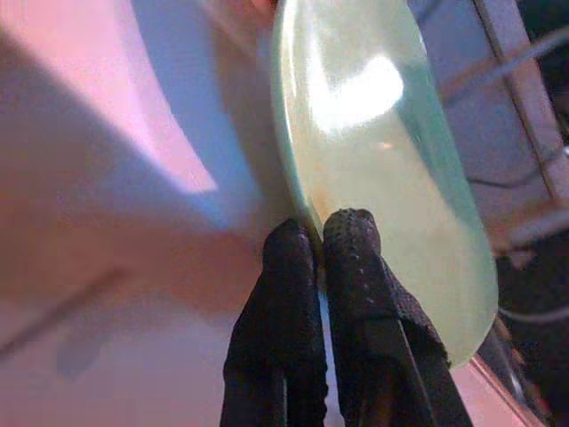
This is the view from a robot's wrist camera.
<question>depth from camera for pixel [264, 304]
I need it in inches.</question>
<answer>Approximately 2.7 in.</answer>
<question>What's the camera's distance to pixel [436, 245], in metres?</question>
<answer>Pixel [436, 245] sits about 0.191 m away.</answer>
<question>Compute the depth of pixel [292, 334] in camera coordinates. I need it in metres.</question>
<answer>Maybe 0.062 m.</answer>
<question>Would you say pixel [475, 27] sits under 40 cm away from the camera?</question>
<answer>no</answer>
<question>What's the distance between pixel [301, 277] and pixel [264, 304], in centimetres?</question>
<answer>approx 0.9 cm</answer>
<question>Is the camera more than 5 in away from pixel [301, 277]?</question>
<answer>no</answer>
